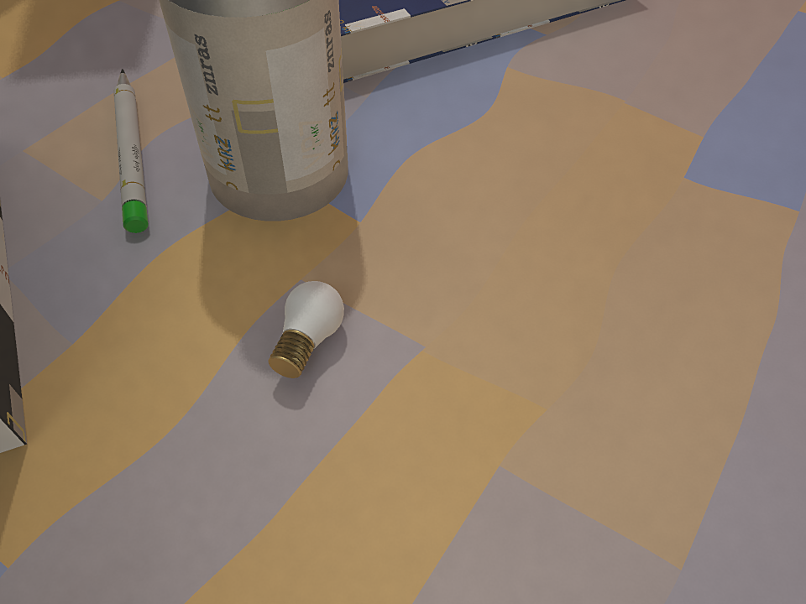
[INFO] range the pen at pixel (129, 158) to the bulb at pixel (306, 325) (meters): 0.121
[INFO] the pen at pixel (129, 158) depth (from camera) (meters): 0.292
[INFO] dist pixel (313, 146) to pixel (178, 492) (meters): 0.130
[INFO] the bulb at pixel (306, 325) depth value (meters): 0.234
